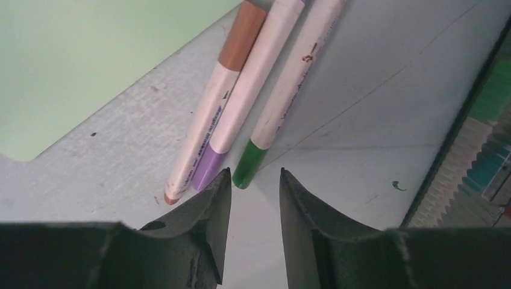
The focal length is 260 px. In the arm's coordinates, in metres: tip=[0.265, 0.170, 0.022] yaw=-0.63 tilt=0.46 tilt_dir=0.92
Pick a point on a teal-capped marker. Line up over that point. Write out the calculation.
Teal-capped marker: at (243, 173)
Where the gripper would land: (254, 169)
Gap right in the picture ≈ -0.007 m
Gap up in the picture ≈ -0.003 m
Picture right, in the arm's axes = (cos(yaw), sin(yaw)) = (cos(-0.63), sin(-0.63)) = (0.808, -0.589)
Picture up, in the arm's axes = (-sin(yaw), cos(yaw)) = (0.589, 0.808)
Move = gap right * picture right + gap up * picture up = -0.007 * (0.808, -0.589) + (-0.003) * (0.589, 0.808) = (-0.007, 0.002) m
Goal = tip + move = (0.265, 0.170) + (-0.007, 0.002) = (0.258, 0.172) m
Length of the move = sqrt((-0.007)^2 + 0.002^2) = 0.007 m
Lined up to begin with (within 0.02 m)? 0.007 < 0.02, so yes
